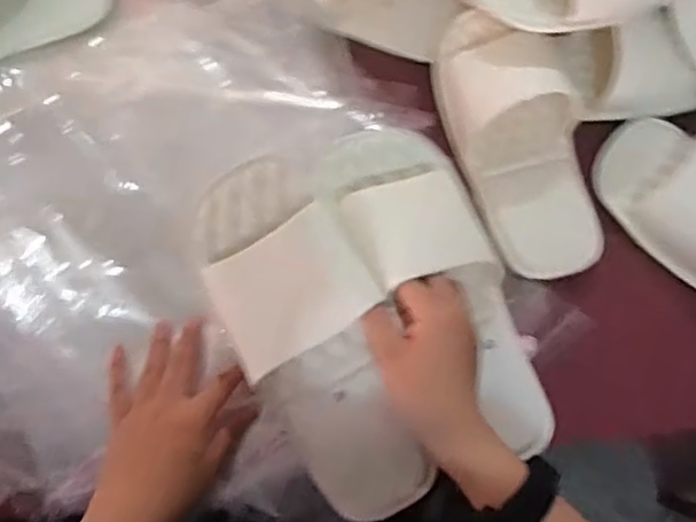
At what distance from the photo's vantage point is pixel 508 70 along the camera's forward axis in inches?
21.23

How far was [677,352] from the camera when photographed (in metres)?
0.525

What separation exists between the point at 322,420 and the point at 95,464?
16.7cm

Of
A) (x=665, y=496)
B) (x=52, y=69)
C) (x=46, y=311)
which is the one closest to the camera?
(x=46, y=311)

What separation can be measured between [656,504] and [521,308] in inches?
28.10

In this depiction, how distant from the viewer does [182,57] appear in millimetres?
601

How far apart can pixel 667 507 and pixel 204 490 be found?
0.851 meters

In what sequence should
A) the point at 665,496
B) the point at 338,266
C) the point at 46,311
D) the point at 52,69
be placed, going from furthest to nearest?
the point at 665,496
the point at 52,69
the point at 46,311
the point at 338,266

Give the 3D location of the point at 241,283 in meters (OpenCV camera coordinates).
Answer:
(-0.075, 0.016, 0.481)

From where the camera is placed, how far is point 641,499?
1.057m

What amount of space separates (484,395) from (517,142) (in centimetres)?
21.9

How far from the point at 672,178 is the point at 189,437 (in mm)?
422

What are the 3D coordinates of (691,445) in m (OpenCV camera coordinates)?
(0.531, 0.285, 1.035)

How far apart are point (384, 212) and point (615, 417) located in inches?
9.39

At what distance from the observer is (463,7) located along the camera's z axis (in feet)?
1.969

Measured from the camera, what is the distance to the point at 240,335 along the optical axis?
0.484 metres

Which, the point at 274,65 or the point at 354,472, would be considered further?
the point at 274,65

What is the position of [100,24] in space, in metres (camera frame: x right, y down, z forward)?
(-0.226, -0.216, 0.628)

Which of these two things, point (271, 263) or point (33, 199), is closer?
point (271, 263)

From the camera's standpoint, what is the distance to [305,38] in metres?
0.609

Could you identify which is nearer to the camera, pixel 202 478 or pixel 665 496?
pixel 202 478

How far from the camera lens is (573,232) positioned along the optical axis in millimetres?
549

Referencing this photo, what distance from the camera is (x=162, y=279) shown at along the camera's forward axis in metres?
0.541
